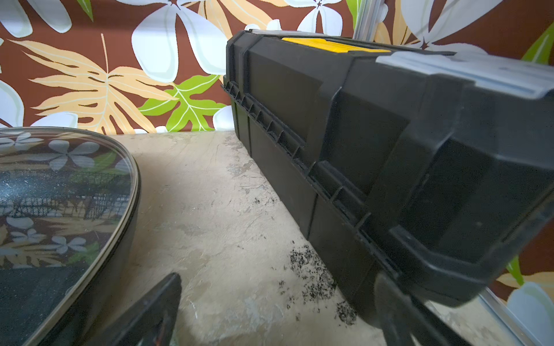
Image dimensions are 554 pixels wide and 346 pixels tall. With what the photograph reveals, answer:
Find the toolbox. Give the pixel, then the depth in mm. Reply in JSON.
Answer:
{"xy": [359, 134], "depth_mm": 125}

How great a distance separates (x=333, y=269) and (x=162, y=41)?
46.4 centimetres

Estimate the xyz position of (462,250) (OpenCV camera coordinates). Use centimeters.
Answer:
(9.1, 3.6, 9.4)

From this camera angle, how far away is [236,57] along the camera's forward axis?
0.303 metres

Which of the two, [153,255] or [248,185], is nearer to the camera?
[153,255]

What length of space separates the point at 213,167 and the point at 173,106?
0.210 m

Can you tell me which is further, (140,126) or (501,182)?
(140,126)

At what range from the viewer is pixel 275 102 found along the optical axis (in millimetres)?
221

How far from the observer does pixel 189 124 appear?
0.473 meters

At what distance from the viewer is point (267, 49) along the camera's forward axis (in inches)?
8.93

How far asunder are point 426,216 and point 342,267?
0.097m

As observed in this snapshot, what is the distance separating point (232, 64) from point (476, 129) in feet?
1.076

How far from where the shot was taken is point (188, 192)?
0.288m

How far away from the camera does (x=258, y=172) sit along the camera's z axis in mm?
336

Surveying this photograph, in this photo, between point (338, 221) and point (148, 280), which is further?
point (148, 280)

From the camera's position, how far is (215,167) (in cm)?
33.9

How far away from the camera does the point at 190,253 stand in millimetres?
217

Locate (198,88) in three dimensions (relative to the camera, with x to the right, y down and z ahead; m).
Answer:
(-0.173, -0.175, 0.434)
